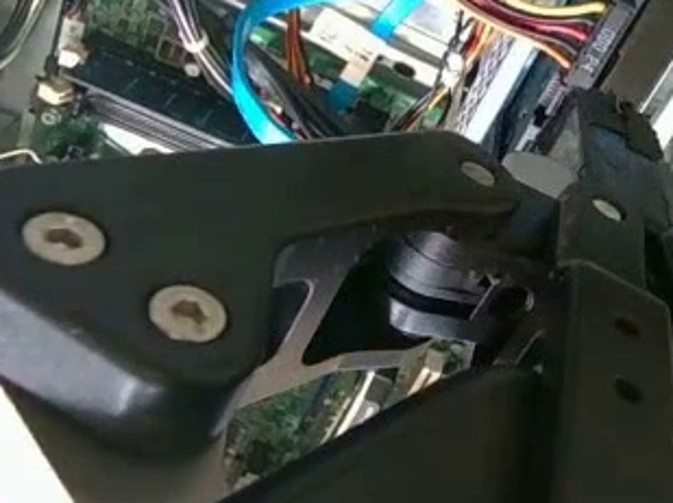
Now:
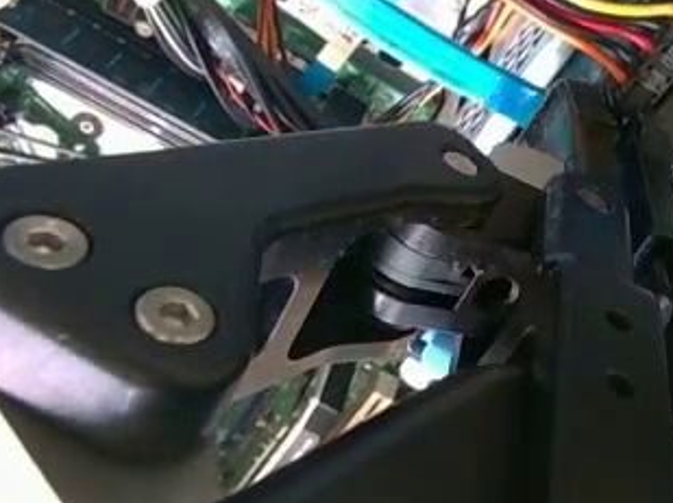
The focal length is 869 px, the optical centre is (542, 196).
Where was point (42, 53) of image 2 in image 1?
[109, 100]
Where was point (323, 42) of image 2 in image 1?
[344, 63]
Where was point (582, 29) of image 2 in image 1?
[535, 30]
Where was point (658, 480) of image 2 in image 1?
on the gripper
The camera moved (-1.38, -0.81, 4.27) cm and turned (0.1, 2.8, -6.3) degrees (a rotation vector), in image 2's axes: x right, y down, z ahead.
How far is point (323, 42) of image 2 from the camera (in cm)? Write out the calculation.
Same point in image 1: (344, 63)
Lens distortion: small
With the camera's turn undone = (344, 63) rotated by (-0.1, -2.8, 6.3) degrees = (315, 39)
Parallax in x = 315 - 323 = -8 px, too small to triangulate
Depth by eye ~ 26.0 cm
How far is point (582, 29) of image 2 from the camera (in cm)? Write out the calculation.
Same point in image 1: (535, 30)
Lens distortion: small
With the camera's turn undone = (535, 30) rotated by (-0.1, -2.8, 6.3) degrees = (511, 29)
Parallax in x = 511 - 582 = -71 px
Pixels from centre = 511 - 542 = -31 px
Depth = (focal length * move right - pixels from centre * move ahead) / parallax = (869 * (-1.38) - (-31) * 4.27) / (-71) = (-1199.22 - (-132.37)) / (-71) = -1066.85 / (-71) = 15.0 cm
